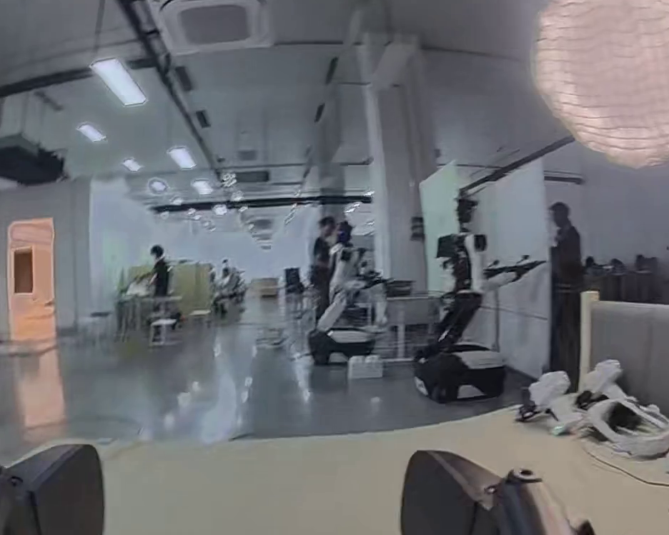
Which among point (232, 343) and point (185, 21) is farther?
point (232, 343)

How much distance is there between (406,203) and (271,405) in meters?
4.257

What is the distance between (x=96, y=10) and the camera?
4353 millimetres

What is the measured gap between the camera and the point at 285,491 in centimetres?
85.2

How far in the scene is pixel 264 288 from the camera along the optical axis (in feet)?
24.385

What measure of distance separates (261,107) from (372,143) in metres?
2.878

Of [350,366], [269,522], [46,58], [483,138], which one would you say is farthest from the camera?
[483,138]

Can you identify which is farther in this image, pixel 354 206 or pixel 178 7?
pixel 354 206

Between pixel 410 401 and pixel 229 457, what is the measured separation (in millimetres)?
2183

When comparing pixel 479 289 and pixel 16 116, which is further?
pixel 16 116

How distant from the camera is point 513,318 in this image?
11.538 ft

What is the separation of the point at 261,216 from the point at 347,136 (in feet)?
7.432

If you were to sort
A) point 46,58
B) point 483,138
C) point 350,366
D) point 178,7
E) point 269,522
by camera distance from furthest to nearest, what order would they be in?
1. point 483,138
2. point 46,58
3. point 350,366
4. point 178,7
5. point 269,522

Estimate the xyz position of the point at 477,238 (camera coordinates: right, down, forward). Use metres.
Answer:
(1.049, -0.208, 2.865)

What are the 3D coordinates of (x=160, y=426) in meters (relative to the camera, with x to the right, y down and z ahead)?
(-1.152, 1.095, 2.429)

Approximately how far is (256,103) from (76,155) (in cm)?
384.5

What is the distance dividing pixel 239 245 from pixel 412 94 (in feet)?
13.646

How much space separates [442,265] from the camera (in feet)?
11.072

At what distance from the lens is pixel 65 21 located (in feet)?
14.276

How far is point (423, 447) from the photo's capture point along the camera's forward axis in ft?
3.596

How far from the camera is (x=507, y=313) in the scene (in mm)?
3634

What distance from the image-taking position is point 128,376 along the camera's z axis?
3814 mm

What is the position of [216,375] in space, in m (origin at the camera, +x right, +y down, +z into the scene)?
(-1.201, 1.130, 3.982)
